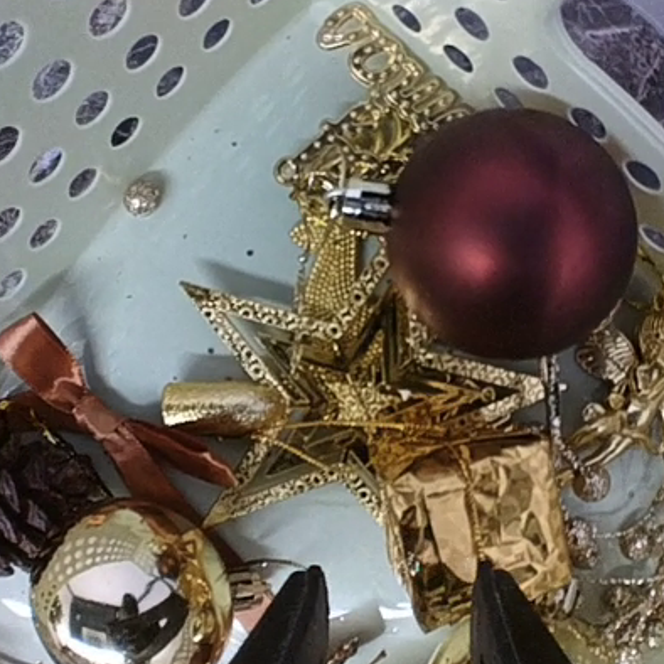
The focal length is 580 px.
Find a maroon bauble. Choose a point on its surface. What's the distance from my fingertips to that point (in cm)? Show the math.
Where the fingertips would meet: at (399, 596), depth ≈ 9.4 cm
Maroon bauble: at (511, 238), depth ≈ 9.3 cm
Forward = object depth − fingertip depth = 9.3 − 9.4 = -0.1 cm
Right of the fingertips ≈ 1.8 cm
Down from the fingertips ≈ -6.2 cm
Distance = √(forward² + right² + down²) = √((-0.1)² + 1.8² + (-6.2)²) = 6.5 cm
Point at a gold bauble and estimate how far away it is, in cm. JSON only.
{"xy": [130, 597], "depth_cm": 10.2}
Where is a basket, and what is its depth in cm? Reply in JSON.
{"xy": [112, 41], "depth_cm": 8.9}
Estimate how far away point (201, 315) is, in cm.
13.7
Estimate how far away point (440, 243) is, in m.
0.096
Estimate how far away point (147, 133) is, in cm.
12.4
